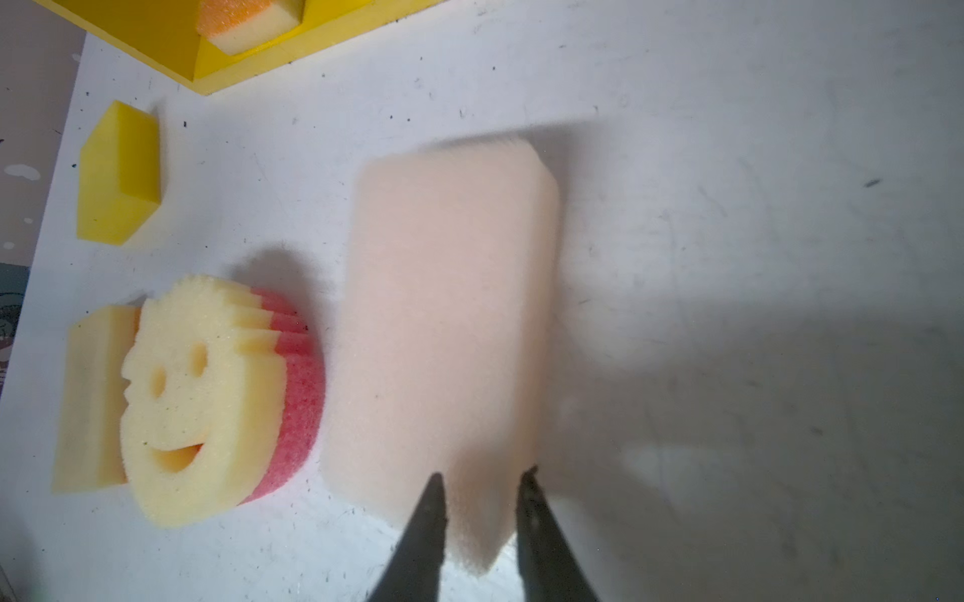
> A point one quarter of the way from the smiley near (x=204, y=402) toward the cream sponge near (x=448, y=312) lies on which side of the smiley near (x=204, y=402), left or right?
Right
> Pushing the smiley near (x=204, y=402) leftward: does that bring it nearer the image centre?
No
